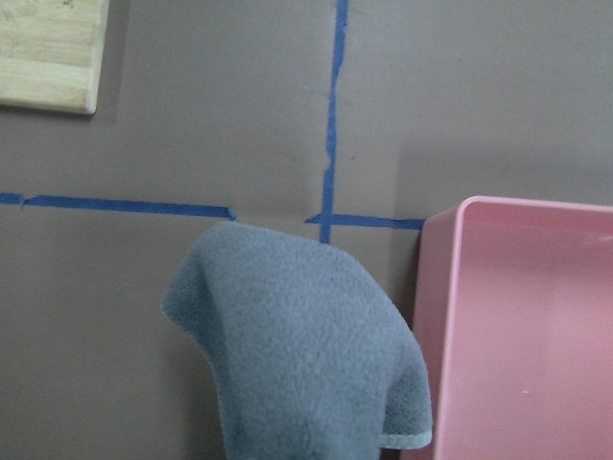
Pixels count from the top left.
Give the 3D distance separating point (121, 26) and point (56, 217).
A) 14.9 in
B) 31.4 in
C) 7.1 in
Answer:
C)
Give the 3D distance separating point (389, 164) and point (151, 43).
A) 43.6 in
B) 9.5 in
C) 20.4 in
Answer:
B)
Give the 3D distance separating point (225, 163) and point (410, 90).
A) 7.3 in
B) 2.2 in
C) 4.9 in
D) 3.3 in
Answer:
A)
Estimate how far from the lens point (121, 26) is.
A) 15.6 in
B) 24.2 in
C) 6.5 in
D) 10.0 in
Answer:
A)
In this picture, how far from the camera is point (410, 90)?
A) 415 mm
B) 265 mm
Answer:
A)
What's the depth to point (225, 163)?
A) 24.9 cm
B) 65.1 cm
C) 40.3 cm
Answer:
C)
